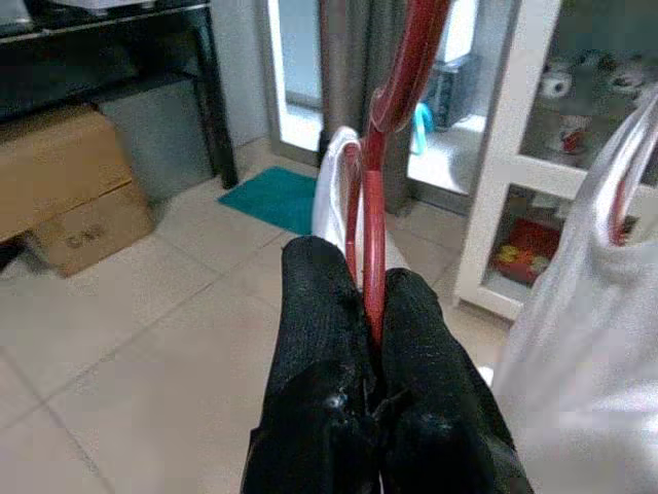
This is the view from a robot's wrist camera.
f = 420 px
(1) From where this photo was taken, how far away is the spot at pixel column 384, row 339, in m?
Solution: Around 0.068 meters.
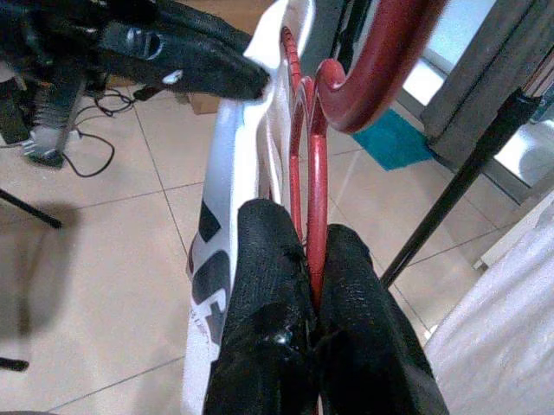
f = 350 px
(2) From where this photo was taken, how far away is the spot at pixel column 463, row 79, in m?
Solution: Around 1.144 meters.
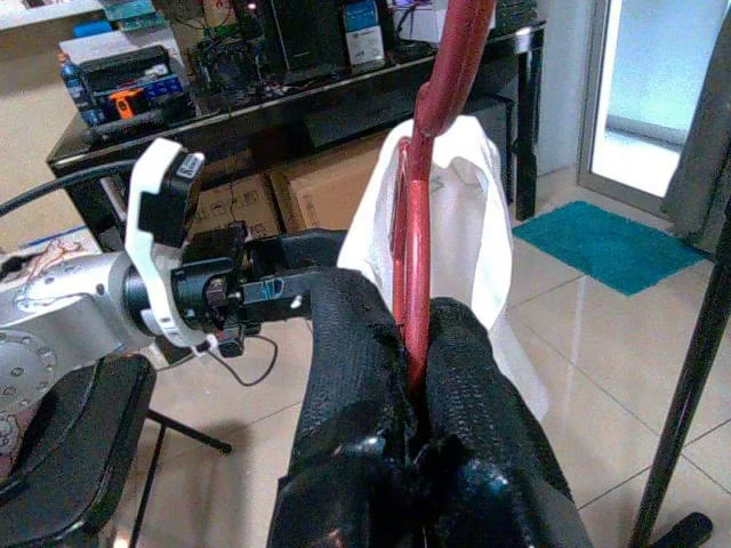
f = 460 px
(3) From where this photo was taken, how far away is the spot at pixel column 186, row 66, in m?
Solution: Around 1.376 meters.
